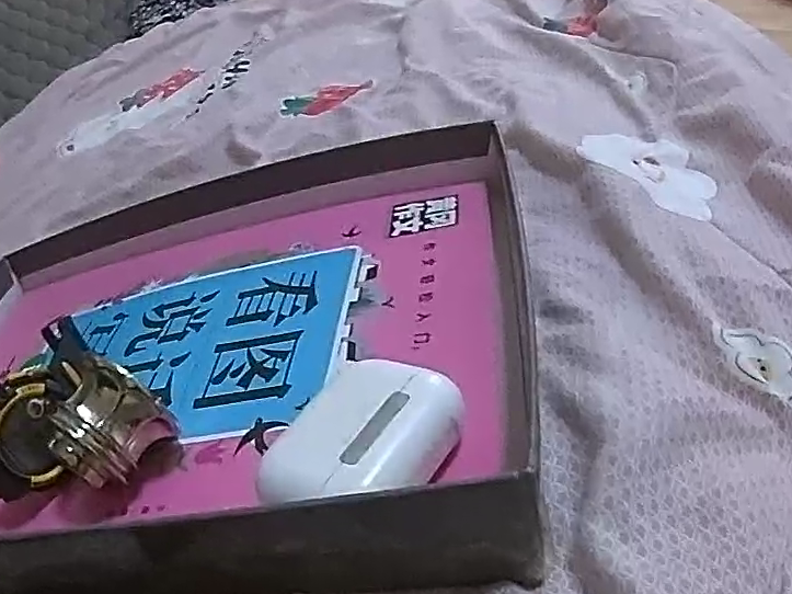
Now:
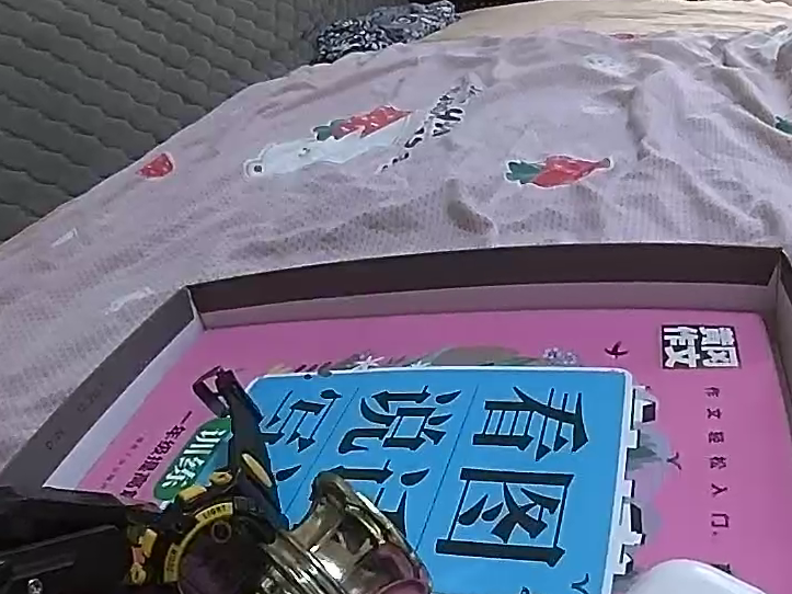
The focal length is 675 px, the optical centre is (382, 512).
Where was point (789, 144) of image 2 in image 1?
[550, 39]
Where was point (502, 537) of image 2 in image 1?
[243, 386]
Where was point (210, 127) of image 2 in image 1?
[29, 117]
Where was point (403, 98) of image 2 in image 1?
[200, 59]
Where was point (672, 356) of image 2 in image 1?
[398, 227]
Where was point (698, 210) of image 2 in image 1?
[449, 109]
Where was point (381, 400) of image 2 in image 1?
[158, 311]
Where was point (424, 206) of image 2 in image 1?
[207, 151]
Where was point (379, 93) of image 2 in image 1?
[179, 58]
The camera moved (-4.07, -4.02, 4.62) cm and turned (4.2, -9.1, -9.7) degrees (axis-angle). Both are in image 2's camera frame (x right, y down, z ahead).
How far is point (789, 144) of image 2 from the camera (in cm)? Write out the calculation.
Same point in image 1: (550, 39)
Lens distortion: too large to triangulate
Depth ≈ 37.4 cm
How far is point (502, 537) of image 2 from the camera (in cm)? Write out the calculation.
Same point in image 1: (243, 386)
Lens distortion: small
With the camera's turn undone = (243, 386) rotated by (-4.2, 9.1, 9.7) degrees = (371, 426)
Shift in x = 371 − 502 = -131 px
Pixels from centre = 371 − 382 = -11 px
Depth = (focal length × move right − pixels from centre × move ahead) ÷ shift = (675 × (-4.07) − (-11) × 4.62) ÷ (-131) = (-2747.25 − (-50.82)) ÷ (-131) = -2696.43 ÷ (-131) = 20.6 cm
